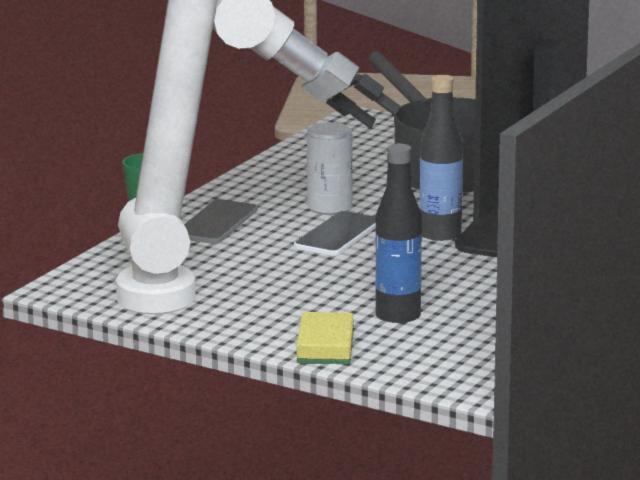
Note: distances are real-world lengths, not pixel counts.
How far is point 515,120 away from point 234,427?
1.662 meters

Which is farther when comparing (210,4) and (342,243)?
(342,243)

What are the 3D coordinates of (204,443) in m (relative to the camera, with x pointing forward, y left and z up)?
(4.588, 0.228, -0.402)

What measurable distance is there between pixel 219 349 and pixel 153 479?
1550mm

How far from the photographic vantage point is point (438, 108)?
3.224 meters

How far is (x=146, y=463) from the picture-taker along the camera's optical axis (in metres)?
4.510

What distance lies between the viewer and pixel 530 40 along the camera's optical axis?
10.364 ft

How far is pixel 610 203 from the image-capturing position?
2.893m

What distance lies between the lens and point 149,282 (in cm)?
305.1

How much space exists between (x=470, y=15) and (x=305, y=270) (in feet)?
12.641

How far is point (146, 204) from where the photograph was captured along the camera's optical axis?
118.77 inches

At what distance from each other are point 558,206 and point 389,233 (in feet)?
0.971

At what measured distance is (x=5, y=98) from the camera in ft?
21.674

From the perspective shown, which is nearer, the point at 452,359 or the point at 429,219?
the point at 452,359

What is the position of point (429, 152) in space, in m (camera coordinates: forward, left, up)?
(3.238, -0.153, 0.122)

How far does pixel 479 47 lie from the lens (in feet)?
9.690

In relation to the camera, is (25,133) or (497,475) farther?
(25,133)
